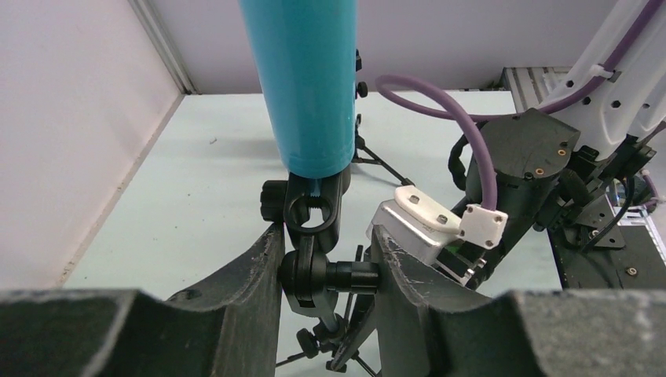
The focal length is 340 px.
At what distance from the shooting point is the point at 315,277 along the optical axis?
11.7 cm

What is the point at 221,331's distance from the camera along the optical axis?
0.191 feet

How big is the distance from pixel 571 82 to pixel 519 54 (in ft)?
1.571

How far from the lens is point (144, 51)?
700mm

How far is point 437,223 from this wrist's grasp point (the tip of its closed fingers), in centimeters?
6.5

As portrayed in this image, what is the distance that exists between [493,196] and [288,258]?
113 millimetres

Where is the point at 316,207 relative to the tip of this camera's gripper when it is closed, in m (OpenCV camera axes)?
(-0.006, -0.012, -0.015)

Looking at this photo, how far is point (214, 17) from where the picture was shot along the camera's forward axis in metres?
0.692

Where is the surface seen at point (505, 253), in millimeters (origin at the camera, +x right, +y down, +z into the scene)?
(134, 51, 266)

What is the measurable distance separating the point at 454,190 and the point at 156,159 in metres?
0.555

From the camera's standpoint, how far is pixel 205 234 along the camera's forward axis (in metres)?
0.536

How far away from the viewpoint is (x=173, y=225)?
554mm

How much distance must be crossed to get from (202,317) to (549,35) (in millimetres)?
779

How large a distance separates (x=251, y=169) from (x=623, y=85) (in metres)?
0.518

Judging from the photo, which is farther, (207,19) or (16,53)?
(207,19)

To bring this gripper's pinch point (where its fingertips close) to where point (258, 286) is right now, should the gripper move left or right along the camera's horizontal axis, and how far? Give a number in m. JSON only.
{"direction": "left", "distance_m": 0.018}

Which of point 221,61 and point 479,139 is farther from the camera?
point 221,61

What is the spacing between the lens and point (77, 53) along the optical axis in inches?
21.75

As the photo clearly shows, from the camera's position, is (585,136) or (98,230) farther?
(98,230)

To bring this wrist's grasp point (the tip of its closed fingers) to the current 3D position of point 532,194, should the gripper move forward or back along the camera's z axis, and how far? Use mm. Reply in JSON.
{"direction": "forward", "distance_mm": 65}

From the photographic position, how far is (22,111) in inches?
18.72

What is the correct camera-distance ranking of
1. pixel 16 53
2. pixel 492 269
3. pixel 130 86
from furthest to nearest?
pixel 130 86
pixel 16 53
pixel 492 269

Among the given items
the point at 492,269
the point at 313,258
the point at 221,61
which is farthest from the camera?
the point at 221,61

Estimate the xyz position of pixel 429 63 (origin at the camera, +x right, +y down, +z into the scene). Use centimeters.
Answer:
(19.6, -26.3, 70.4)

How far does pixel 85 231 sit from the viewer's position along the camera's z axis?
57.7cm

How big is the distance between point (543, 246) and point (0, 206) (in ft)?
2.425

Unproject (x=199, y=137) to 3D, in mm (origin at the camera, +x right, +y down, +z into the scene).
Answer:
(-275, -105, 685)
